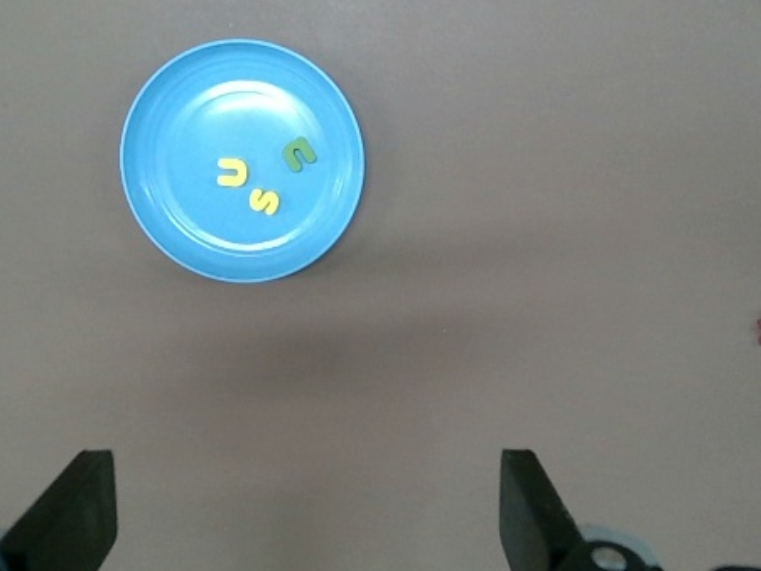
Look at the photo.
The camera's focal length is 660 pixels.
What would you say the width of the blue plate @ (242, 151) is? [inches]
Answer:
The width across the blue plate @ (242, 151) works out to 7.8 in.
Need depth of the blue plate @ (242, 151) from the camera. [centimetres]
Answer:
The depth of the blue plate @ (242, 151) is 54.7 cm.
